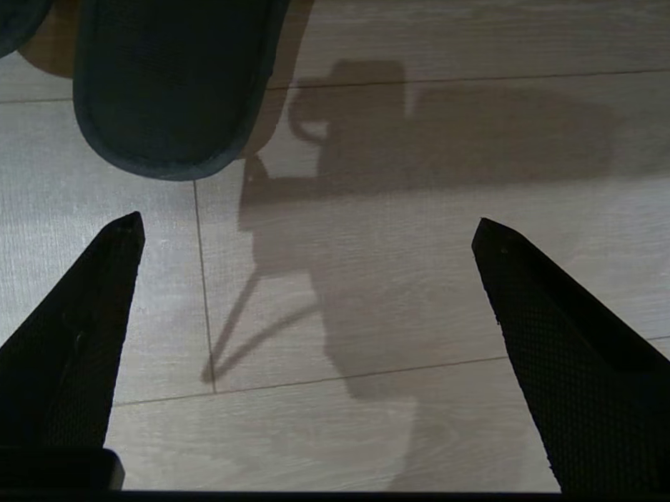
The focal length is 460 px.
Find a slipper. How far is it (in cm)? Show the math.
Location: (176, 46)
Edges: (74, 83), (266, 83)
Size in pixels = 266 - 74 = 192 px
Actual size ≈ 7.6 cm
Depth = focal length × actual size / size in pixels = 460 × 7.6 / 192 = 18.2 cm
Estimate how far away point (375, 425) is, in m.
0.325
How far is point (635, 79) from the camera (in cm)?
31.3
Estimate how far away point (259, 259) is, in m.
0.299
